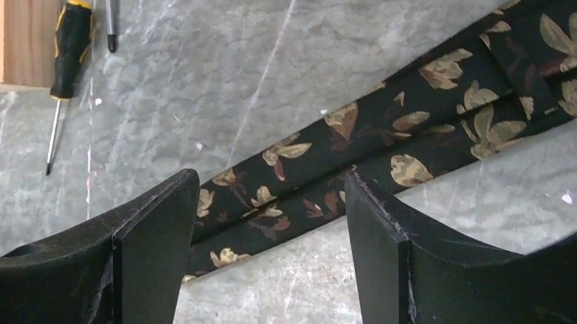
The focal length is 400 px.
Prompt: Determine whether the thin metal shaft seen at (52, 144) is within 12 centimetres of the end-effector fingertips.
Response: no

